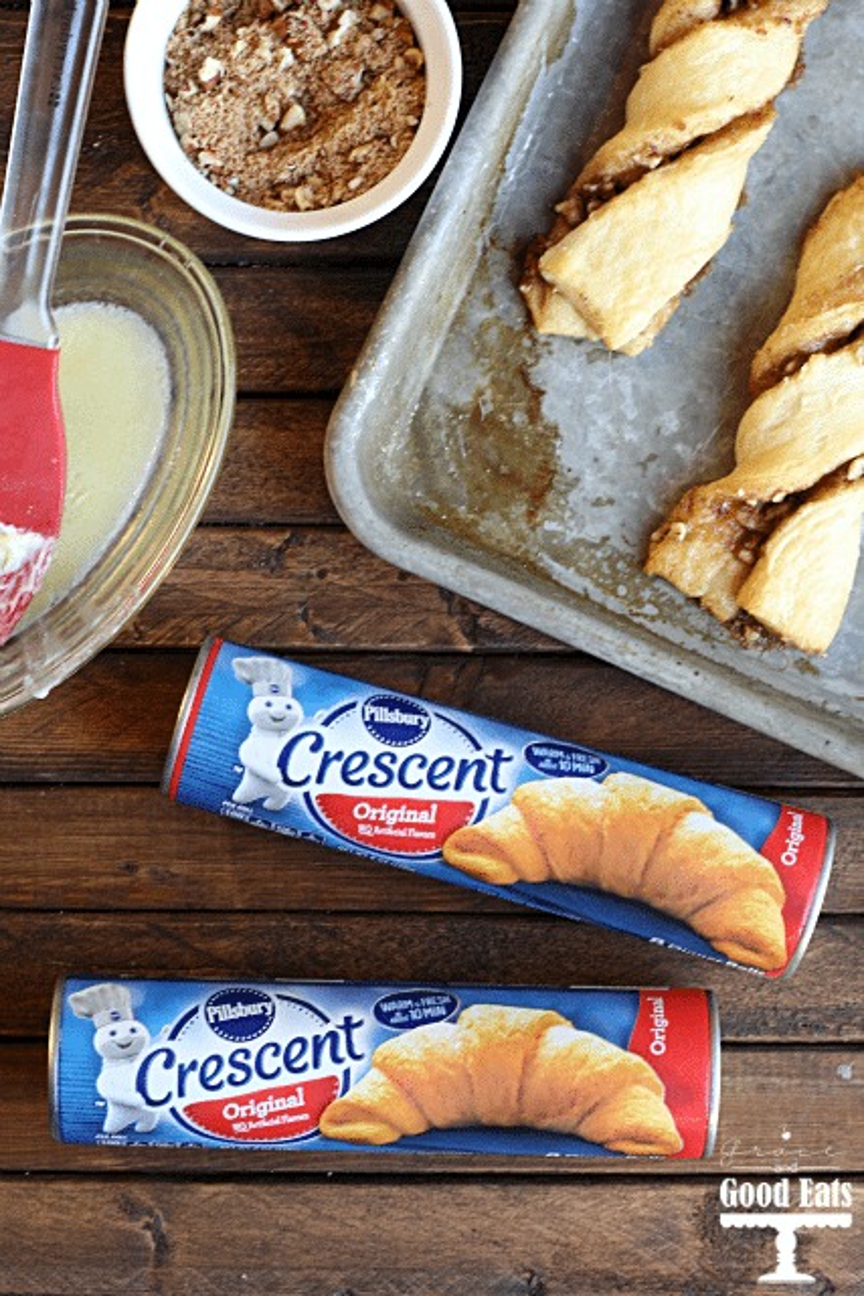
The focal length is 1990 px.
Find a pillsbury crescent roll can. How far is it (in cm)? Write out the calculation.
Pixel: (498, 811)
Opposite edges: (183, 713), (820, 902)
Apparent size = sqrt((820 - 183)**2 + (902 - 713)**2) = 664 px
Physical size ~ 19.8 cm
Distance = focal length * physical size / apparent size = 1990 * 19.8 / 664 = 59.3 cm
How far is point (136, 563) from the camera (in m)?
0.61
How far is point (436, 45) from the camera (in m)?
0.60
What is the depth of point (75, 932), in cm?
64.0
